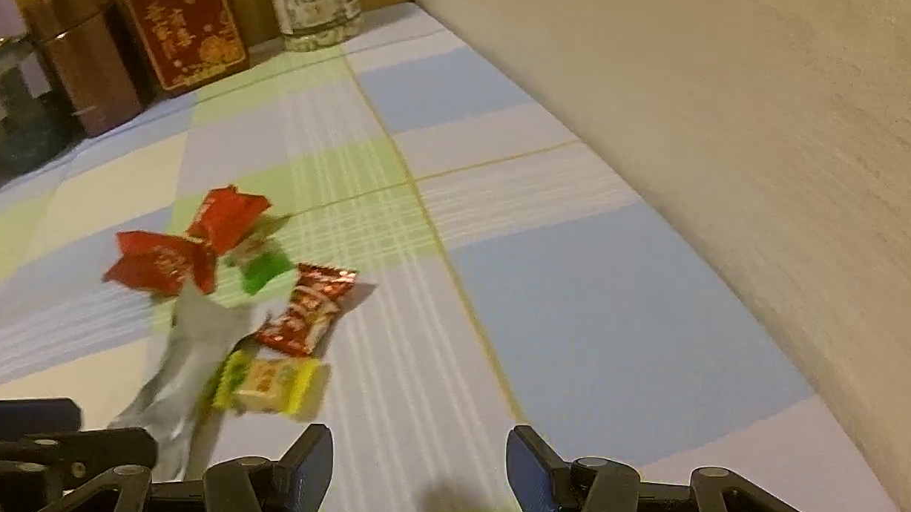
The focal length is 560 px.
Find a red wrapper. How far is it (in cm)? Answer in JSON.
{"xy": [311, 314], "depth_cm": 26.8}
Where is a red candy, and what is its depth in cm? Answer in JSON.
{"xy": [225, 217], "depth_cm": 33.0}
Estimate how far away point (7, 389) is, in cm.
29.3
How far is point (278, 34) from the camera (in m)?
0.658
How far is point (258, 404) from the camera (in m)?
0.242
